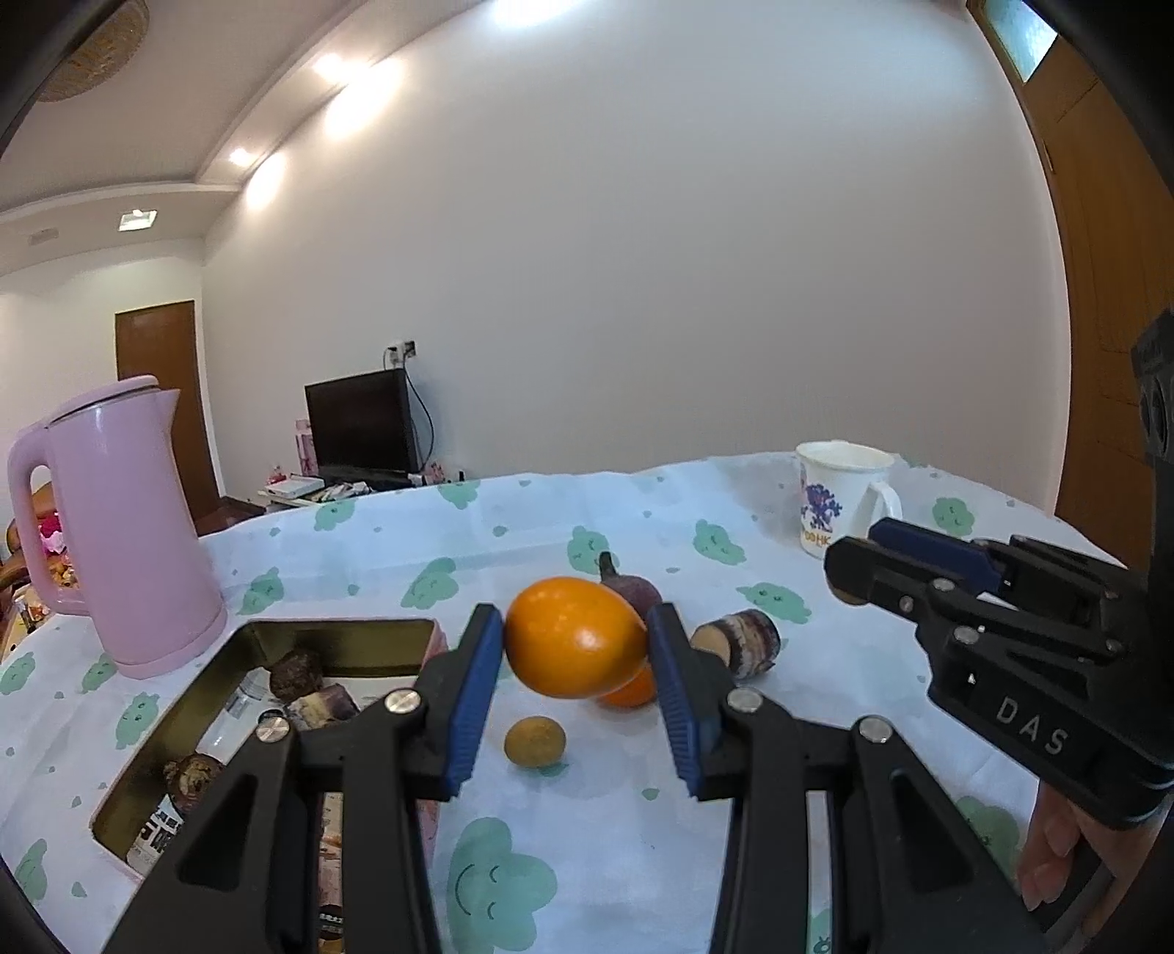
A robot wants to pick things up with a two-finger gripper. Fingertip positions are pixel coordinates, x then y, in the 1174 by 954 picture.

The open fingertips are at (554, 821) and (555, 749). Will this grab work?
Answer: No

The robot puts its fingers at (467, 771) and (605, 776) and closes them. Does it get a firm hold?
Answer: No

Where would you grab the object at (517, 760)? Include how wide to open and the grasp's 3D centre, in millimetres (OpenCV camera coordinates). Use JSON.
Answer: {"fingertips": [[470, 754], [604, 751]], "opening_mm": 65, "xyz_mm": [-19, 122, 192]}

